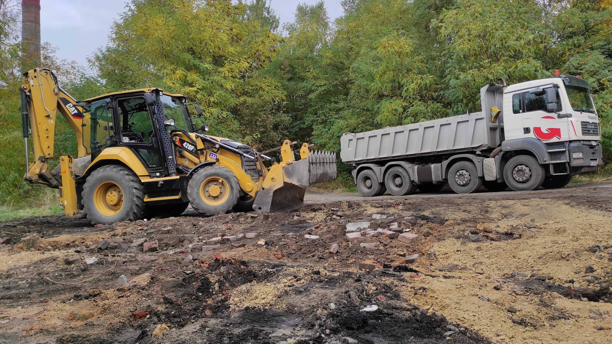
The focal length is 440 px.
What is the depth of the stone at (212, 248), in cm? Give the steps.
Endpoints: (201, 248), (222, 247)
Physical size ≈ 27.2 cm
Size in pixels = √((222 − 201)² + (248 − 247)²) = 21 px
Distance = focal length × physical size ÷ size in pixels = 440 × 27.2 ÷ 21 = 569.9 cm
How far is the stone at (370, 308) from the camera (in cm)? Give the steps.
Endpoints: (360, 309), (378, 307)
Physical size ≈ 13.3 cm
Size in pixels = √((378 − 360)² + (309 − 307)²) = 18 px
Distance = focal length × physical size ÷ size in pixels = 440 × 13.3 ÷ 18 = 325.1 cm
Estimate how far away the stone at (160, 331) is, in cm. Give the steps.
Endpoints: (151, 334), (169, 329)
Physical size ≈ 12.9 cm
Size in pixels = √((169 − 151)² + (334 − 329)²) = 19 px
Distance = focal length × physical size ÷ size in pixels = 440 × 12.9 ÷ 19 = 298.7 cm
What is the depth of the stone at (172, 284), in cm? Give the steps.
Endpoints: (160, 283), (183, 283)
Physical size ≈ 20.0 cm
Size in pixels = 183 − 160 = 23 px
Distance = focal length × physical size ÷ size in pixels = 440 × 20.0 ÷ 23 = 382.6 cm
